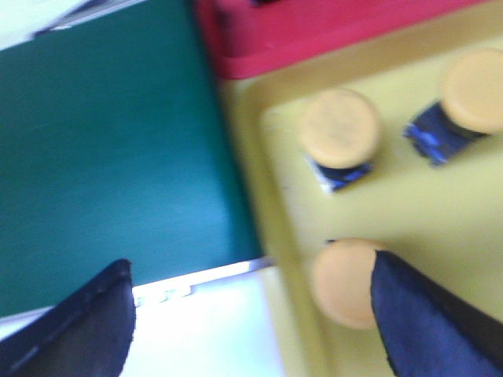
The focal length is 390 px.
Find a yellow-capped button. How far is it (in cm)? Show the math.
Pixel: (343, 267)
Edge pixels: (340, 323), (351, 238)
Apparent size = √((351 - 340)² + (323 - 238)²) = 86 px
Physical size ≈ 3.5 cm
Distance from the camera = focal length × physical size / apparent size = 390 × 3.5 / 86 = 15.9 cm
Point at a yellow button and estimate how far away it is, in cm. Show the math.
Pixel: (472, 86)
Edge pixels: (471, 52), (471, 129)
Apparent size = 129 - 52 = 77 px
Physical size ≈ 3.5 cm
Distance from the camera = focal length × physical size / apparent size = 390 × 3.5 / 77 = 17.7 cm
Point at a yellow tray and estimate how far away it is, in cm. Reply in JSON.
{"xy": [437, 216], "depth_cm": 23.8}
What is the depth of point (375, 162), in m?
0.249
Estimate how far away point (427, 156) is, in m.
0.235
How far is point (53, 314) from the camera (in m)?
0.084
